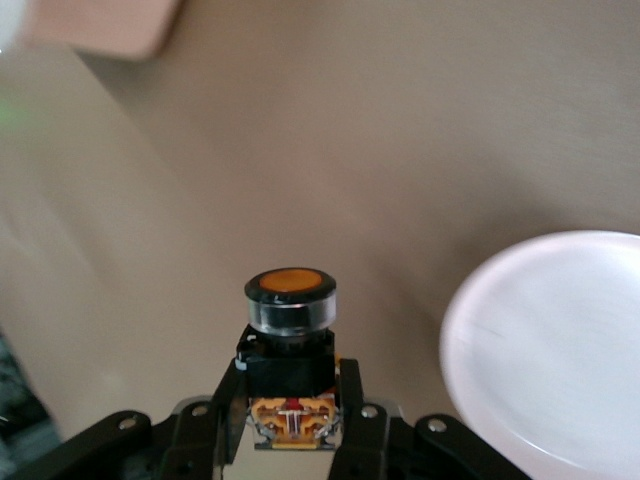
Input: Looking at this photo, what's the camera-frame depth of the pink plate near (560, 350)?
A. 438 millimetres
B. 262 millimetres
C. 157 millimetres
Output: B
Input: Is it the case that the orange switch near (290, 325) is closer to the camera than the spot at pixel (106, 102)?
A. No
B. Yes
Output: B
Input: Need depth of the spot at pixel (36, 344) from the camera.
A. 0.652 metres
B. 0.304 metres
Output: A
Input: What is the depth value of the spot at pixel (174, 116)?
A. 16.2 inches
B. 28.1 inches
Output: A
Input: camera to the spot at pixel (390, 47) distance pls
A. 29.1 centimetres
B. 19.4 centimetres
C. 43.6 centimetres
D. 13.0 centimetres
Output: A
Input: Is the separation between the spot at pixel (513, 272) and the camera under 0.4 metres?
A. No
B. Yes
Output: B
